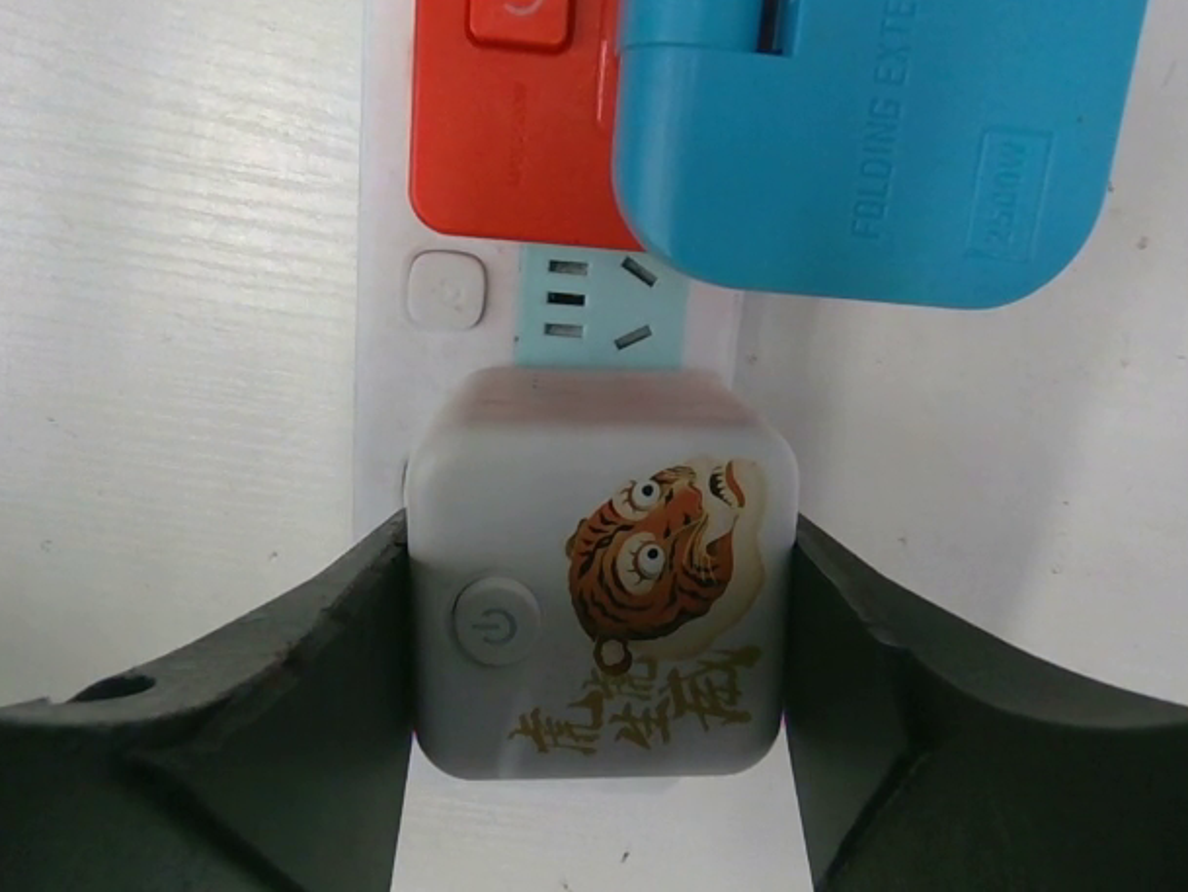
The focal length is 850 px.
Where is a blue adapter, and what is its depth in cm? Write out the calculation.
Pixel: (874, 96)
Endpoints: (617, 131), (1116, 131)
Span in the image = 1116 − 617 = 499 px
Physical span ≈ 6.5 cm
Distance = focal length × physical span / span in the image = 850 × 6.5 / 499 = 11.1 cm
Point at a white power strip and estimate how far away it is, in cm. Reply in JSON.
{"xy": [428, 336], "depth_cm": 19.4}
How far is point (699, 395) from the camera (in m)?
0.139
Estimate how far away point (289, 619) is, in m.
0.096
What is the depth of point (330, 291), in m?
0.191
